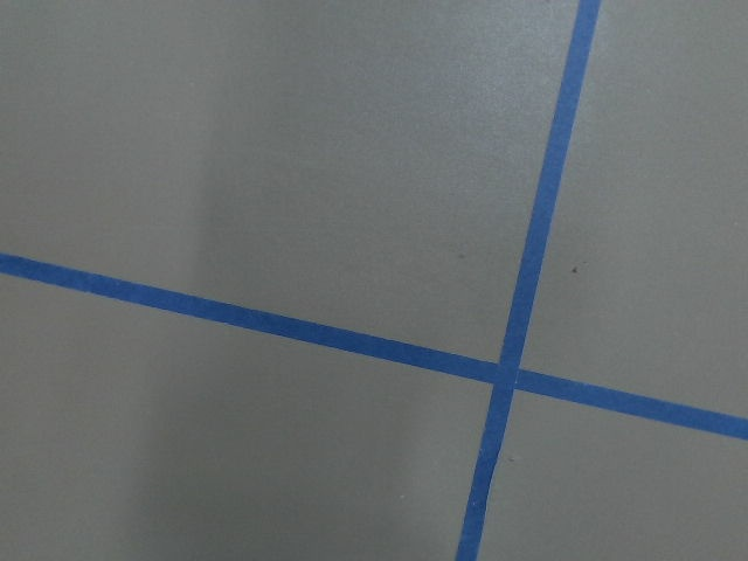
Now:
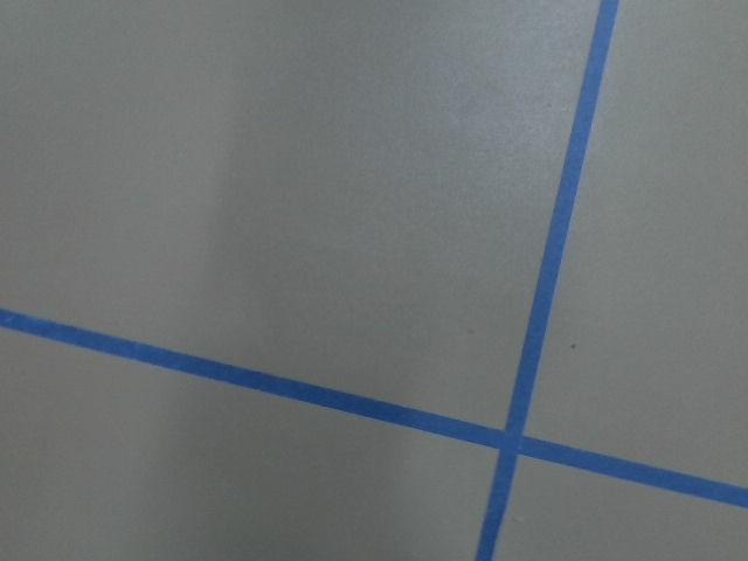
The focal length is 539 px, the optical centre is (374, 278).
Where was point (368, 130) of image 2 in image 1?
[345, 32]
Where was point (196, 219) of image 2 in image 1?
[155, 136]
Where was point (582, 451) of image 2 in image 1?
[584, 385]
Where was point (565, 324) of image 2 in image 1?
[565, 246]
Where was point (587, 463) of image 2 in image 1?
[589, 397]
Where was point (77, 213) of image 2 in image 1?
[22, 133]
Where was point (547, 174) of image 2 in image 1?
[546, 79]
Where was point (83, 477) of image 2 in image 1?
[40, 421]
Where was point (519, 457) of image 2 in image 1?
[515, 392]
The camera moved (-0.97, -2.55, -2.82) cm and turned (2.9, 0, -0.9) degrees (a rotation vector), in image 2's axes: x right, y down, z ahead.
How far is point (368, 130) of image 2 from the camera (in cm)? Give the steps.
Same point in image 1: (345, 32)
Lens distortion: small
Without the rotation = (345, 32) rotated by (-2.9, 0, 0.9) degrees = (349, 64)
Shift in y = 64 - 130 = -66 px
Pixels from centre = 64 - 278 = -214 px
Depth = (focal length · move down - pixels from centre · move ahead) / shift = (539 · (-2.55) - (-214) · (-2.82)) / (-66) = (-1374.45 - 603.48) / (-66) = -1977.93 / (-66) = 30.0 cm
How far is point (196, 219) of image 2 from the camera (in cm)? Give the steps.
Same point in image 1: (155, 136)
Lens distortion: small
Without the rotation = (155, 136) rotated by (-2.9, 0, 0.9) degrees = (160, 161)
Shift in y = 161 - 219 = -58 px
Pixels from centre = 161 - 278 = -117 px
Depth = (focal length · move down - pixels from centre · move ahead) / shift = (539 · (-2.55) - (-117) · (-2.82)) / (-58) = (-1374.45 - 329.94) / (-58) = -1704.39 / (-58) = 29.4 cm
